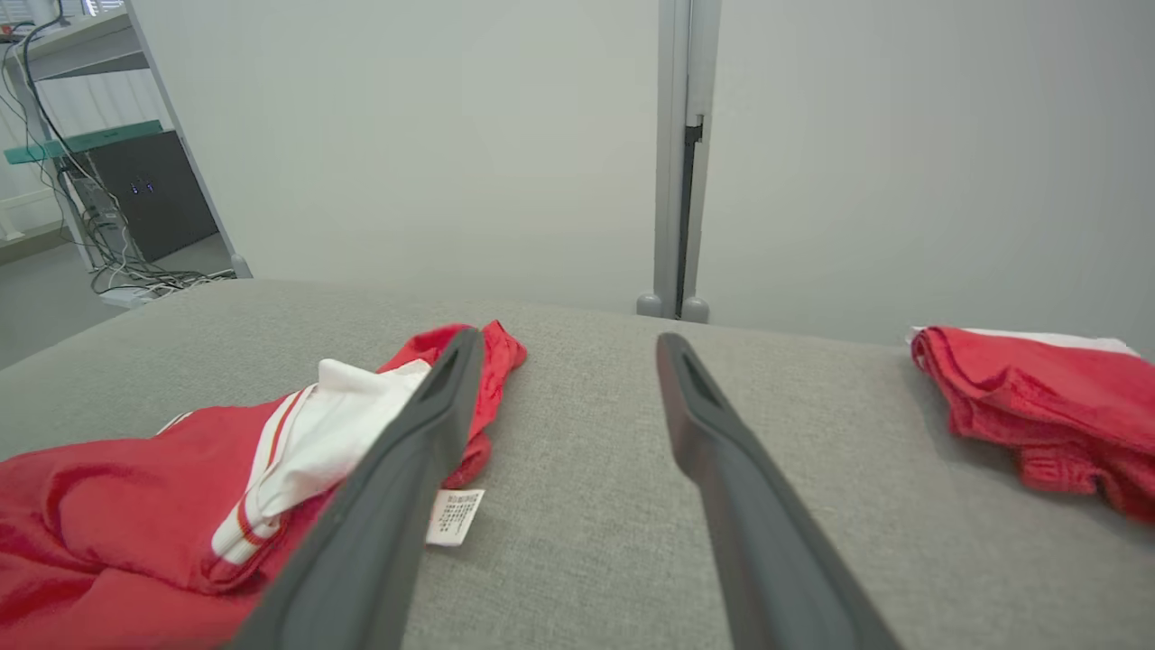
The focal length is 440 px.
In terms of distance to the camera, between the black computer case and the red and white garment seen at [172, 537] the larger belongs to the black computer case.
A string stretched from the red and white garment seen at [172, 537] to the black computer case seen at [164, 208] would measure 2.24 m.
